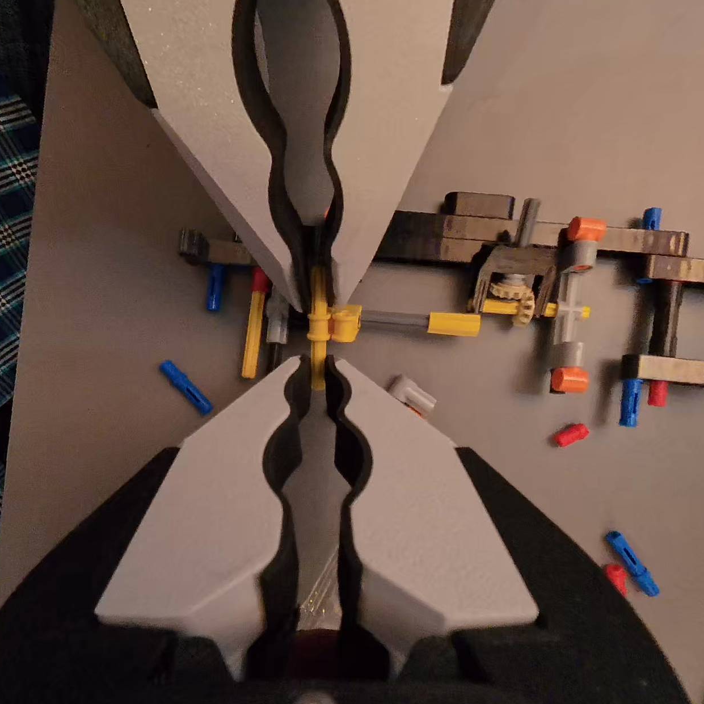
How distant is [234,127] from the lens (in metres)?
0.102

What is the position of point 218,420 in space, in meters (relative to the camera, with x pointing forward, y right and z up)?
(0.099, -0.030, -0.016)

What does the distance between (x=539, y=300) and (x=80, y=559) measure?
5.86 inches

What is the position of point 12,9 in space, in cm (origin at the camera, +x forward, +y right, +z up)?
(19.5, -14.1, 13.9)

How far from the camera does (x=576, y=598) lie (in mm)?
65

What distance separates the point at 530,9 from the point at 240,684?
0.213 meters

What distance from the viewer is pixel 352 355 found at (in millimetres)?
168

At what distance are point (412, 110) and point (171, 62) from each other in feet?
0.159

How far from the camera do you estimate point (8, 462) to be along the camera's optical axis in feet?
0.534

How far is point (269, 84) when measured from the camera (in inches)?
6.87

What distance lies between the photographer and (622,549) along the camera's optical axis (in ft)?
0.517

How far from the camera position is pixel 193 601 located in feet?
0.196

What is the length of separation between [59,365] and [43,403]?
0.016m

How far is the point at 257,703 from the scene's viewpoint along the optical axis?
1.79 inches

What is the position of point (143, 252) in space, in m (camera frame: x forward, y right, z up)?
(0.170, -0.078, 0.036)

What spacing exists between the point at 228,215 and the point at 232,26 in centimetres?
3.9

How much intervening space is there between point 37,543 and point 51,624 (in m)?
0.138

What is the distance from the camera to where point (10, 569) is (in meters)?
0.159
